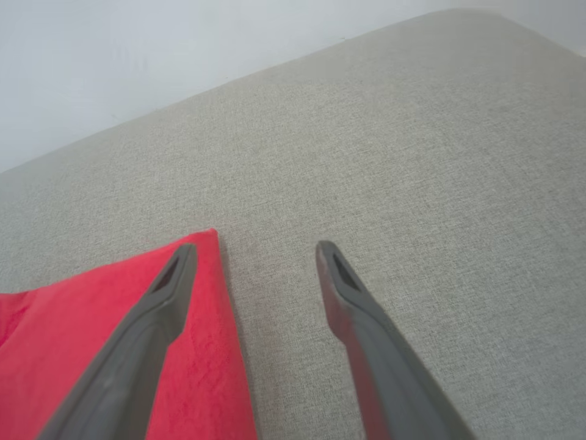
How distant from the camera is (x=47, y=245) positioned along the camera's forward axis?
0.26m

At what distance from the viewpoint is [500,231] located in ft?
0.65

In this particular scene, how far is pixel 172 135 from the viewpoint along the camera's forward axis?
1.109 ft

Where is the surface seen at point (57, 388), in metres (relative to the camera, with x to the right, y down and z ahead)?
(-0.138, 0.098, 0.153)

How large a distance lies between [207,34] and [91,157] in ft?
1.05

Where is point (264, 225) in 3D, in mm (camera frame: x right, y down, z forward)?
(-22, 4, 231)

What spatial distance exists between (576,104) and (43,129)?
0.81 metres

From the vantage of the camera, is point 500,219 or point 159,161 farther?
point 159,161

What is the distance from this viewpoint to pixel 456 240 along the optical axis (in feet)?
0.66

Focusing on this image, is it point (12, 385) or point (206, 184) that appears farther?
point (206, 184)

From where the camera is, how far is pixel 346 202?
232 millimetres

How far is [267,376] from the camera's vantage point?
172mm

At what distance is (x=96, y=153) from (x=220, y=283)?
290mm

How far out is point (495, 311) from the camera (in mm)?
172

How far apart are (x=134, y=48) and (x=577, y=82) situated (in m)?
0.61

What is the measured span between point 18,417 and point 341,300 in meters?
0.21

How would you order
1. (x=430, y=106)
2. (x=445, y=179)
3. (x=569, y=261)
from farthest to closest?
1. (x=430, y=106)
2. (x=445, y=179)
3. (x=569, y=261)

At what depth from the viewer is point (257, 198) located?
0.25 m

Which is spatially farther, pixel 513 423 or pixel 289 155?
pixel 289 155

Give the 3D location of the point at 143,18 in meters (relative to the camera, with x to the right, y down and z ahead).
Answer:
(-0.248, -0.335, 0.491)

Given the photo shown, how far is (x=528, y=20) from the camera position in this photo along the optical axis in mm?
617

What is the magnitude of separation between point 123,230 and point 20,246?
12.3cm

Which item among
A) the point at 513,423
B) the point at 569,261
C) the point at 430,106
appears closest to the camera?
the point at 513,423
